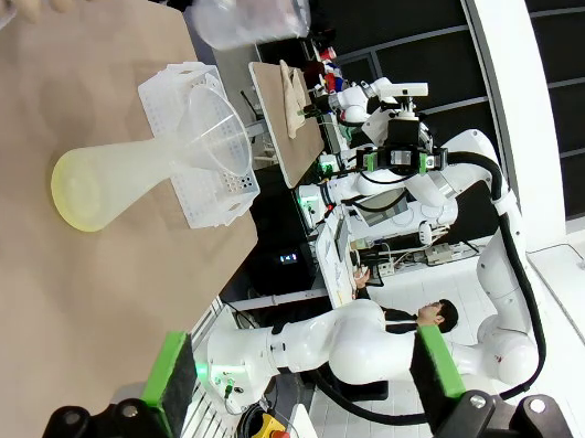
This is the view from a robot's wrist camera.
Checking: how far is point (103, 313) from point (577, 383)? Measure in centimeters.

321.2

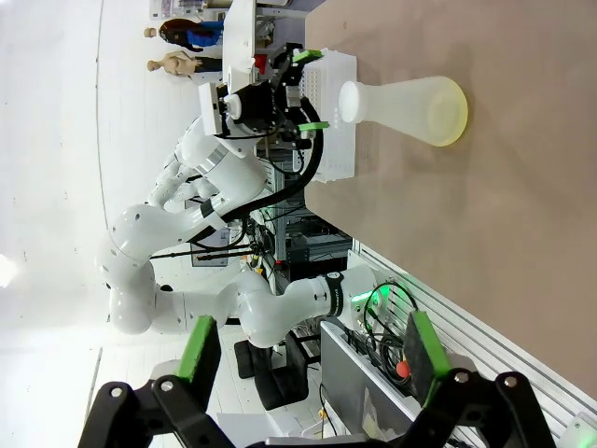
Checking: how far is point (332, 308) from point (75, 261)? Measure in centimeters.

499.5

